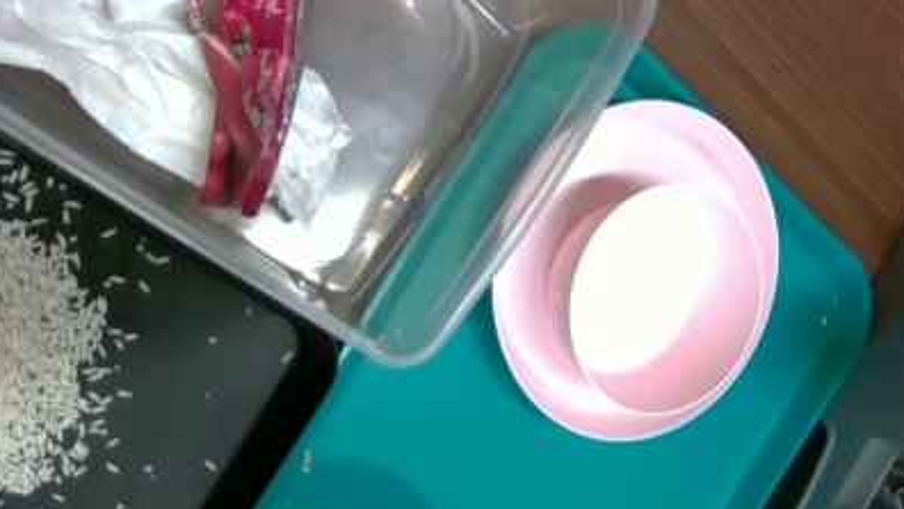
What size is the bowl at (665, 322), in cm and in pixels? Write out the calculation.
Actual size ≈ 13.0 cm
Opposite edges: (614, 401), (720, 201)
Size in the image = √((720 - 614)² + (401 - 201)²) = 226 px
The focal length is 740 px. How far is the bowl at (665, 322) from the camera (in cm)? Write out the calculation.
Depth = focal length × actual size / size in the image = 740 × 13.0 / 226 = 42.6 cm
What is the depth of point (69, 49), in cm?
27.3
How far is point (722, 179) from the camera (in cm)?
41.8
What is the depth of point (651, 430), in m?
0.438
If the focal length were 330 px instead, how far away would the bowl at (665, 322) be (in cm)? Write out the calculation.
Depth = focal length × actual size / size in the image = 330 × 13.0 / 226 = 19.0 cm
